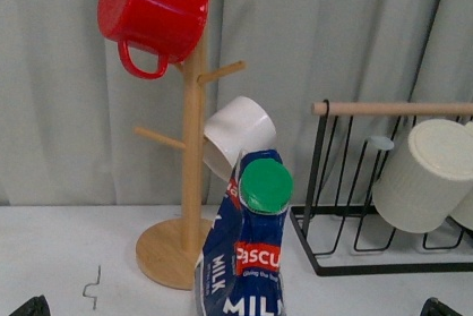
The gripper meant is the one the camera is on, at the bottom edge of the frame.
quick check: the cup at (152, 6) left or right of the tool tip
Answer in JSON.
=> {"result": "left"}
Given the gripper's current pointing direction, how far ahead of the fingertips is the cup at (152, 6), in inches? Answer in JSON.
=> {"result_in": 11.7}
